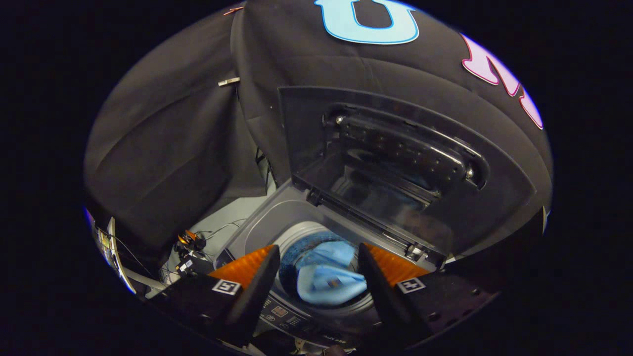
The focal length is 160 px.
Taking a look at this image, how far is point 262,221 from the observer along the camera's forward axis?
32.1cm

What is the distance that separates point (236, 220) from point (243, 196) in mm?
257

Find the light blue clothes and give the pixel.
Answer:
(326, 279)

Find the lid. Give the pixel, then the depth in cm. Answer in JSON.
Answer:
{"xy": [395, 163], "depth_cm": 18.5}

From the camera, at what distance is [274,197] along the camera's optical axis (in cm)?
34.4

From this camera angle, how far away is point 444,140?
0.125 meters

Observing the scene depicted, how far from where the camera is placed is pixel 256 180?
1.257 metres

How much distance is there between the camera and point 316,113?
20.7 centimetres

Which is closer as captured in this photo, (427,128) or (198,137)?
(427,128)

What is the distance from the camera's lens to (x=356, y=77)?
1.262 feet

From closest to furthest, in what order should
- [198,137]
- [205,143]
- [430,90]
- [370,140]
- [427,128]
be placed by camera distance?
[427,128], [370,140], [430,90], [198,137], [205,143]

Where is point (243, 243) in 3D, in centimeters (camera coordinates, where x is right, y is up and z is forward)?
(-16.2, -13.9, 28.8)

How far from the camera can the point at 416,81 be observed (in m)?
0.288

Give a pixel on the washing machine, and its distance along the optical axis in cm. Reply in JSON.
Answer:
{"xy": [257, 232], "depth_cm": 31.1}

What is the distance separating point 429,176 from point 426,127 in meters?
0.068

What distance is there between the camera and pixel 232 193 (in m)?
1.230

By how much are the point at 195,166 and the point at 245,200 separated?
2.116 ft

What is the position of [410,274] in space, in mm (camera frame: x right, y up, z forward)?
(62, -72, 83)

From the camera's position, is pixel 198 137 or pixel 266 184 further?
pixel 266 184
